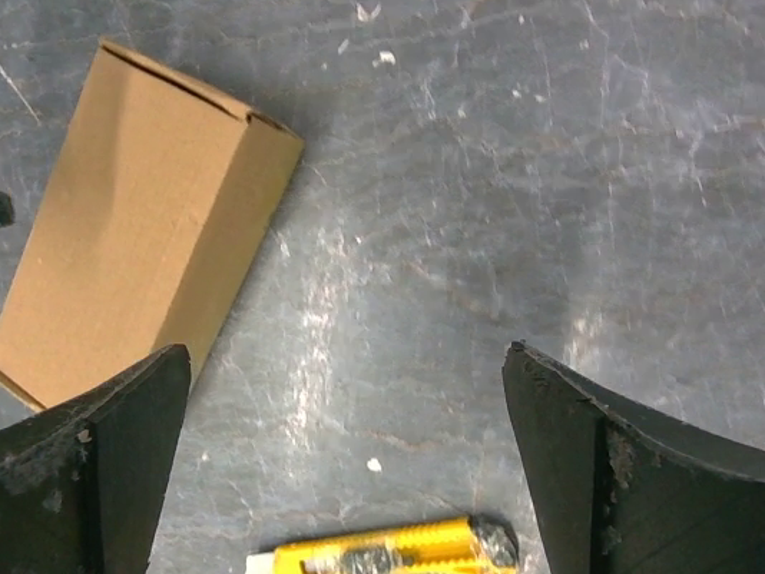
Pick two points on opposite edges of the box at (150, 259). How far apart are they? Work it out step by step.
Real size ~ 10.3 cm
Endpoints: (38, 209), (234, 297)
Size in pixels = sqrt((234 - 38)**2 + (297 - 209)**2) = 215 px
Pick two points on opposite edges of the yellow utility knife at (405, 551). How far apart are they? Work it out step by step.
Real size ~ 13.5 cm
Endpoints: (265, 553), (517, 551)
Size in pixels = sqrt((517 - 265)**2 + (553 - 551)**2) = 252 px
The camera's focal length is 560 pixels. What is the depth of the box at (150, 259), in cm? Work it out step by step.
Depth = focal length * real size / size in pixels = 560 * 10.3 / 215 = 26.8 cm
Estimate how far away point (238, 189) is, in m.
0.251
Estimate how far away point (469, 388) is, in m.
0.272
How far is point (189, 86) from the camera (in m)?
0.241
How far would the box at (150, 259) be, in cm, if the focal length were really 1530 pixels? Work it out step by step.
Depth = focal length * real size / size in pixels = 1530 * 10.3 / 215 = 73.3 cm
